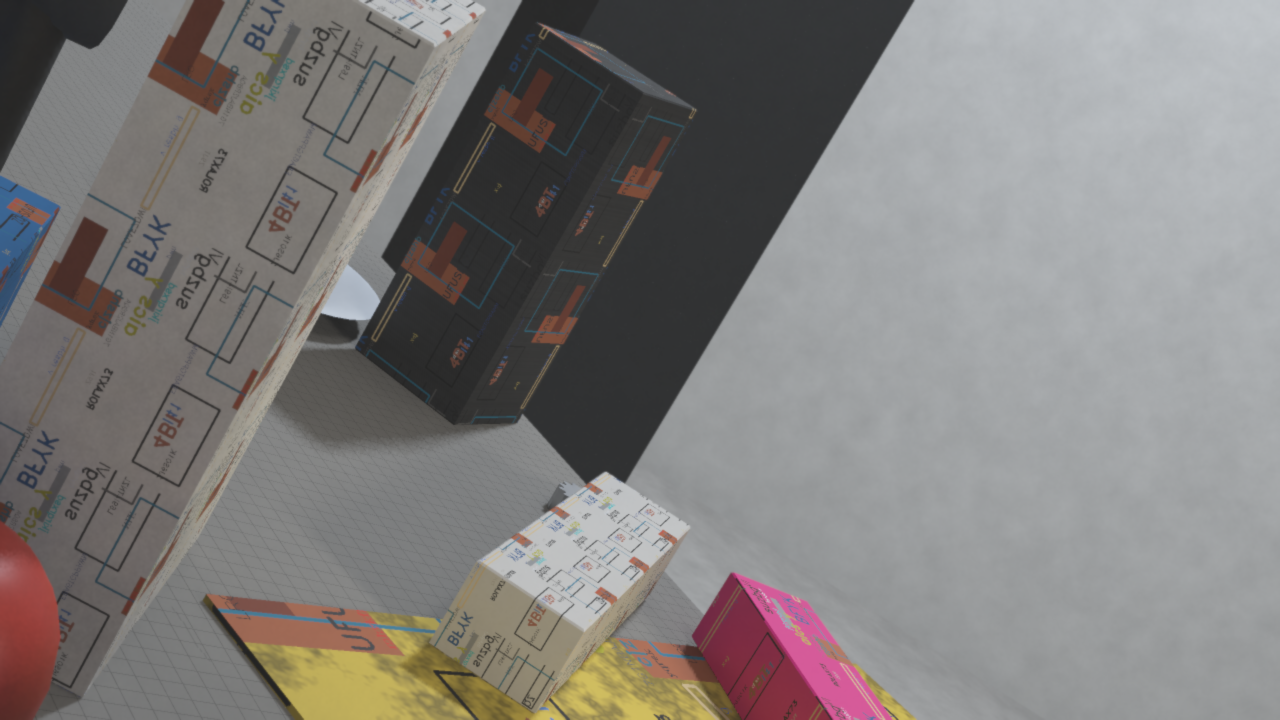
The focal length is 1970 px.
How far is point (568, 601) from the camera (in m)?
0.750
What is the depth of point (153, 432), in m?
0.569
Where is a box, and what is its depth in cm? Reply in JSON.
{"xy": [524, 228], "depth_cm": 99.4}
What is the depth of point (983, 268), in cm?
330.2
